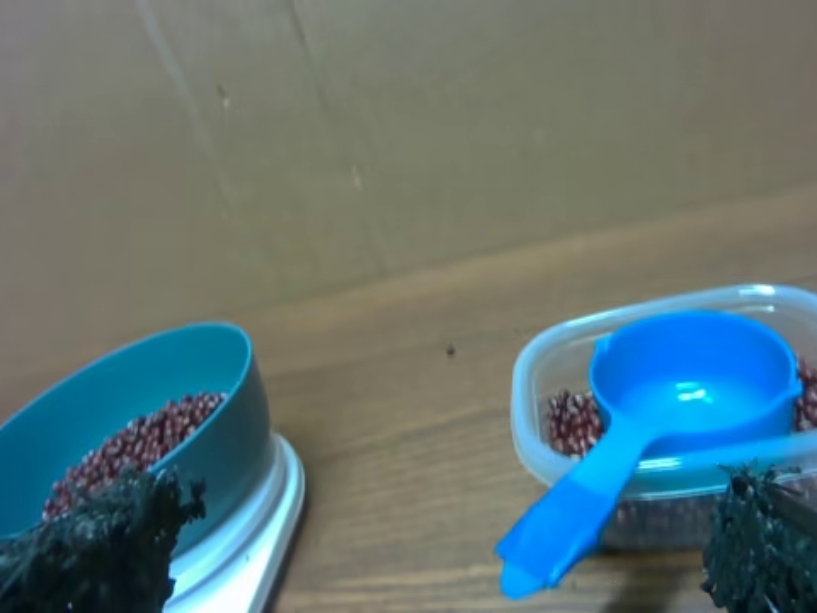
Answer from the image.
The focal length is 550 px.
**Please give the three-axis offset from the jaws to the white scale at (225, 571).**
left: 12.0 cm, down: 17.5 cm and forward: 13.0 cm

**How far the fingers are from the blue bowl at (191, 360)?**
32.7 cm

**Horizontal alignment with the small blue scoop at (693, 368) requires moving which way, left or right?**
right

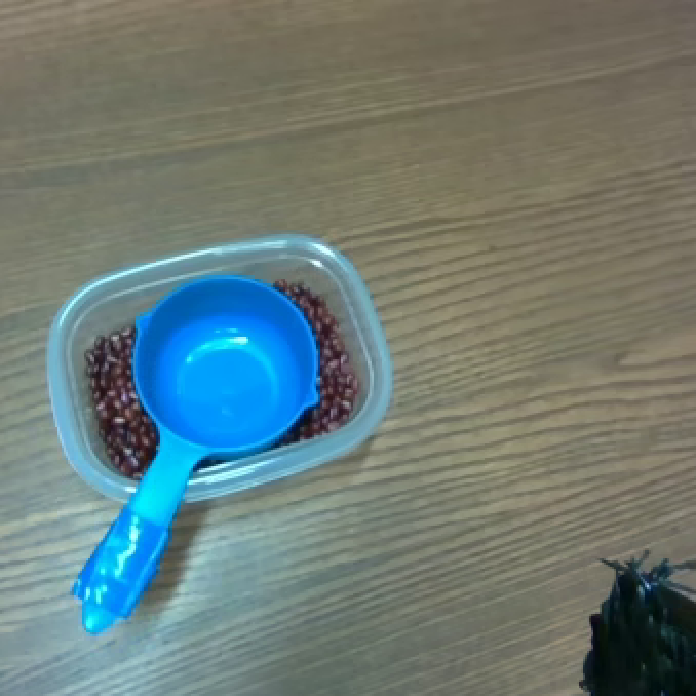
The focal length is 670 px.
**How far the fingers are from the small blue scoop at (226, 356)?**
26.9 cm

